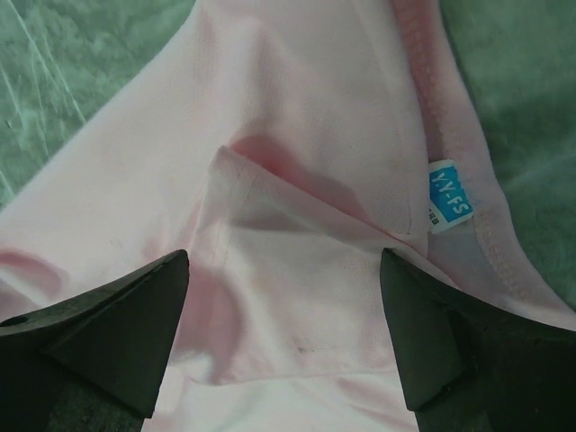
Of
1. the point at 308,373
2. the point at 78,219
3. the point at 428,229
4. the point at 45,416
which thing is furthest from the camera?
the point at 78,219

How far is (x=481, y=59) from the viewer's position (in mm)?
106

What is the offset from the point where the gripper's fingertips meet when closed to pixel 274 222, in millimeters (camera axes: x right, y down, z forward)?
(-3, -15, -1)

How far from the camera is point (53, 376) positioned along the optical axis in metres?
0.067

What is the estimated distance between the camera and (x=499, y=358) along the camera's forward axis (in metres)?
0.060

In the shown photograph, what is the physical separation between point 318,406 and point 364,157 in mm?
144

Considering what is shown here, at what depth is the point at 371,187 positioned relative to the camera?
132 millimetres

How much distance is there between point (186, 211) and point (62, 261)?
122 millimetres

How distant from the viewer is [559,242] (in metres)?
0.121

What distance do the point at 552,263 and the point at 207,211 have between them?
13.5 cm

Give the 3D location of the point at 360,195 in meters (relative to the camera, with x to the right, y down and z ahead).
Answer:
(0.025, -0.007, 0.135)

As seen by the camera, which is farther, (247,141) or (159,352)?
(247,141)

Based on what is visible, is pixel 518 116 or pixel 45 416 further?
pixel 518 116

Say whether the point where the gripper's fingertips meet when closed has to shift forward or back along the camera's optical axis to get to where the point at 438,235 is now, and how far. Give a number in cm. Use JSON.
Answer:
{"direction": "back", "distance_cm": 1.8}

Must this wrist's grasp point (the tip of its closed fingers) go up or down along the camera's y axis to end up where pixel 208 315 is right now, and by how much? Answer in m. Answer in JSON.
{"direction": "down", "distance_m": 0.035}

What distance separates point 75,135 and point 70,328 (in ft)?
0.516

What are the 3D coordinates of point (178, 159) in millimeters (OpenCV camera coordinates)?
(-54, -25, 164)

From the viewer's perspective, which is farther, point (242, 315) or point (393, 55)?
point (242, 315)

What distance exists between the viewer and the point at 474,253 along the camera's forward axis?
0.130m

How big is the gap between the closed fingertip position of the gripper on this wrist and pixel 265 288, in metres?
0.026

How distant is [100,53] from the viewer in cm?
16.1

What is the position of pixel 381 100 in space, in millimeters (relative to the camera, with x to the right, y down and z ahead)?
(29, -39, 120)

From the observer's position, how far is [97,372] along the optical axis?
0.081 metres

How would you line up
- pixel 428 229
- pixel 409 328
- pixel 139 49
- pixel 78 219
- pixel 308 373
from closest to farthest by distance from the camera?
1. pixel 409 328
2. pixel 428 229
3. pixel 139 49
4. pixel 308 373
5. pixel 78 219

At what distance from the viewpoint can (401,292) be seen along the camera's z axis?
11.5 centimetres

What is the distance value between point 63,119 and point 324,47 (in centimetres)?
15.5

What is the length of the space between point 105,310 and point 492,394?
0.279 ft
